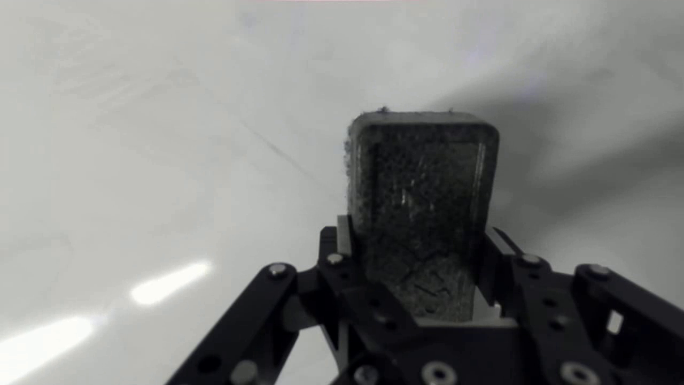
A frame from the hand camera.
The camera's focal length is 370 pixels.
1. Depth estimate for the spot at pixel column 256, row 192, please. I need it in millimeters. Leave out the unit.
196
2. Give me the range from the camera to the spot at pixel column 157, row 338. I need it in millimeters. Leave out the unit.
190
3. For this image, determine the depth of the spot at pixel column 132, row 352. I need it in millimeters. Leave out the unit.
189
